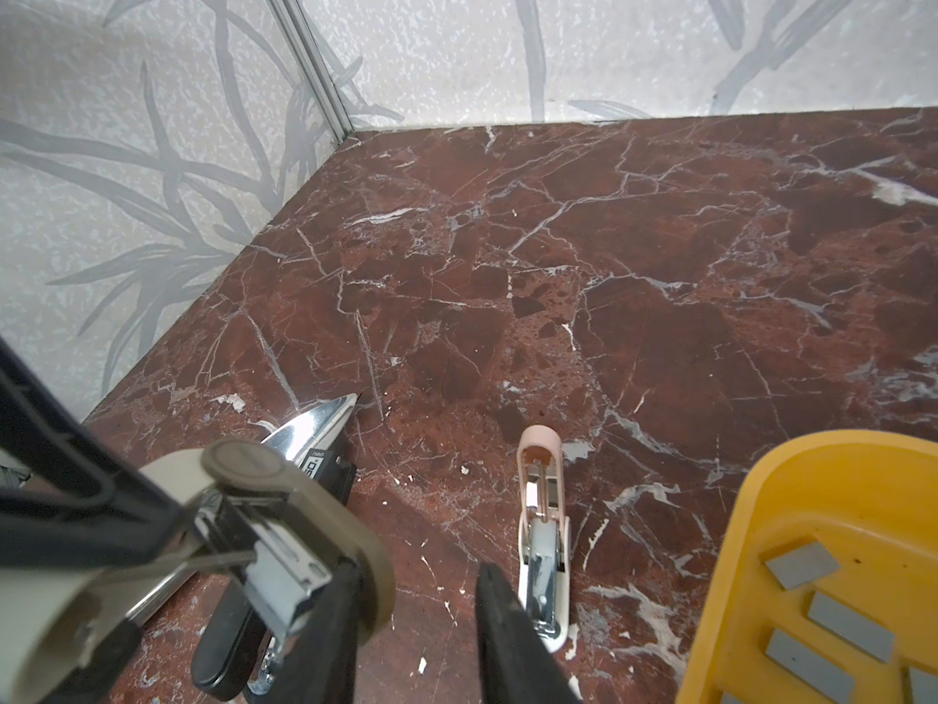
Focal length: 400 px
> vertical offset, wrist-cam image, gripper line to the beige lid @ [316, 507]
Up by 0.3 inches
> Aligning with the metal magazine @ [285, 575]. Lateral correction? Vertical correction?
Left by 1.1 inches / up by 0.2 inches
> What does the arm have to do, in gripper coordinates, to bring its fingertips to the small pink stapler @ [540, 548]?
Right by 3.0 inches / down by 4.3 inches / forward by 3.7 inches
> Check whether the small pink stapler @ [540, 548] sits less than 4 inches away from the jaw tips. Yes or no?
No
